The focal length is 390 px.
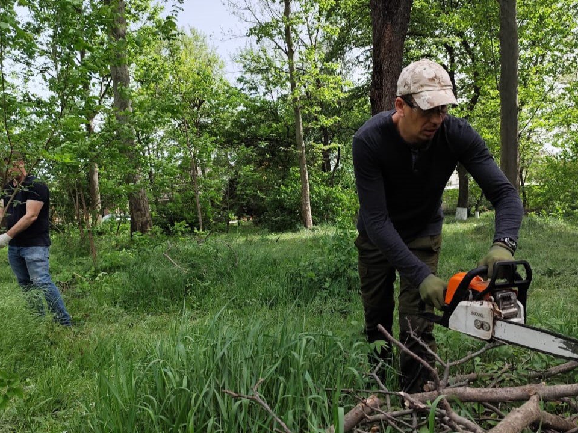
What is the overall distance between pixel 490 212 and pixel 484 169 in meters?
23.1

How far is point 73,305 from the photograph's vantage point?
15.9 ft

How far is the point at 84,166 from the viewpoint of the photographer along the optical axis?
4935 millimetres

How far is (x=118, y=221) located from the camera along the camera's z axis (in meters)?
7.09

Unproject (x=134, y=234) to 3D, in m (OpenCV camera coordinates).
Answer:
(-2.49, 0.30, 6.45)

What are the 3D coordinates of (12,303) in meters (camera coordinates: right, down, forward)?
(-2.49, 0.79, 3.67)

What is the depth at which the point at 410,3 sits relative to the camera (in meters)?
4.99

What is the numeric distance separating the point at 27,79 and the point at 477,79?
557 inches

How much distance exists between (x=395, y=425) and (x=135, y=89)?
5535 mm

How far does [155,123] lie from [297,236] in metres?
7.43

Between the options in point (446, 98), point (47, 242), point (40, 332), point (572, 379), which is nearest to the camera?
point (446, 98)

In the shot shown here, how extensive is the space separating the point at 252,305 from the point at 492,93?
14557 mm

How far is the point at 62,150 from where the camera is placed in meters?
4.02

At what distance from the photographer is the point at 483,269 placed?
5.56 feet

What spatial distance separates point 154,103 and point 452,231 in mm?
9166

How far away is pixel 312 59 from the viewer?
1366 centimetres

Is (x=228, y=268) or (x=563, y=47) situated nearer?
(x=228, y=268)

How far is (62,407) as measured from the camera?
8.23ft

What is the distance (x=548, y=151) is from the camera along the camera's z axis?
19.8 metres

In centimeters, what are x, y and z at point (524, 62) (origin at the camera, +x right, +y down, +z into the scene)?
(897, -585, 1435)

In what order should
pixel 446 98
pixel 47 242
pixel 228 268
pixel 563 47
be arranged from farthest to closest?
pixel 563 47, pixel 228 268, pixel 47 242, pixel 446 98

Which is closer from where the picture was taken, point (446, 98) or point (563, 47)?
point (446, 98)

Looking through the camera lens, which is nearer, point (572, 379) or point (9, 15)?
point (572, 379)
